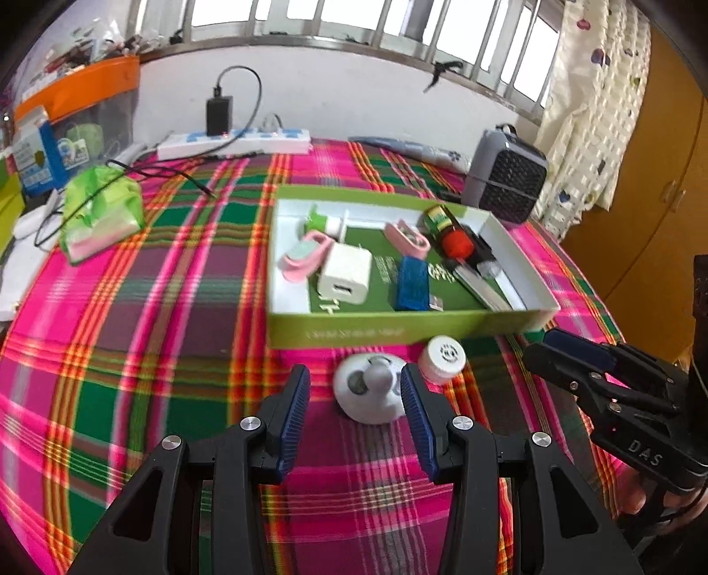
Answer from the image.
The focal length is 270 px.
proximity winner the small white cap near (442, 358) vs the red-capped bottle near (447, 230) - The small white cap
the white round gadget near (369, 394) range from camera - 13 cm
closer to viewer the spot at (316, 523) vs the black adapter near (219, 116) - The spot at (316, 523)
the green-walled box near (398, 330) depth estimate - 16 cm
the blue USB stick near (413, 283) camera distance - 20 cm
